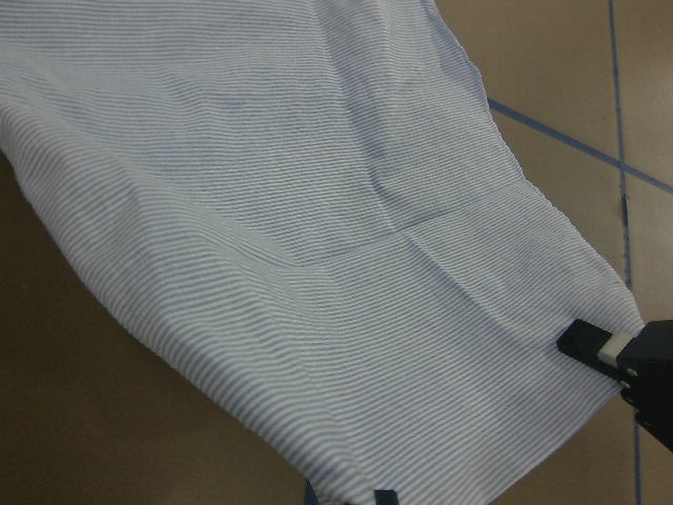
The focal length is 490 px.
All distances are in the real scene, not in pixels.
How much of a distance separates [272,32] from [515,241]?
8.71 inches

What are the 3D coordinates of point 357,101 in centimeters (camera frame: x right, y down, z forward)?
(1.4, -10.9, 34.5)

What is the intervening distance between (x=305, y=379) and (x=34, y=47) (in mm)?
218

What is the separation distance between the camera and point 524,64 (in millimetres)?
512

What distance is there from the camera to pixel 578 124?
0.55 m

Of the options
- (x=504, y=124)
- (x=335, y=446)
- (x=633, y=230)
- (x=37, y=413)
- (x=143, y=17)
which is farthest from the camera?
(x=633, y=230)

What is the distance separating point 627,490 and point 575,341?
0.966 ft

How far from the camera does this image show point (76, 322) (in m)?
0.25

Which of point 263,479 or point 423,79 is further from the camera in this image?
point 423,79

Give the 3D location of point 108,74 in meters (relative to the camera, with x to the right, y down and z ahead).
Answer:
(-0.124, -0.098, 0.265)

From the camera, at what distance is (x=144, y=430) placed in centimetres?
26.3

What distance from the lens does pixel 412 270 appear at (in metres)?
0.32

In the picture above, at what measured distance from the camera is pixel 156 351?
200 mm

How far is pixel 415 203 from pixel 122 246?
204mm

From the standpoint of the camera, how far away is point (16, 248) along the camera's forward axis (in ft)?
0.80

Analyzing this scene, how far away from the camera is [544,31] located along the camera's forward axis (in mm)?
544

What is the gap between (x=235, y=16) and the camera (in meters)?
0.31

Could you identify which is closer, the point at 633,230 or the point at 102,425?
the point at 102,425

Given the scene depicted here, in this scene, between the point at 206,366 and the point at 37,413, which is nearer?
the point at 206,366

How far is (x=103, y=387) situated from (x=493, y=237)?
267mm

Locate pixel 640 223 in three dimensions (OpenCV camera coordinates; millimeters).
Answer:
(369, -39, 593)

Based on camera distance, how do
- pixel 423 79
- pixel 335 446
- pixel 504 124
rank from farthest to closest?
pixel 504 124
pixel 423 79
pixel 335 446

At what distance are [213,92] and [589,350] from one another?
0.28 metres
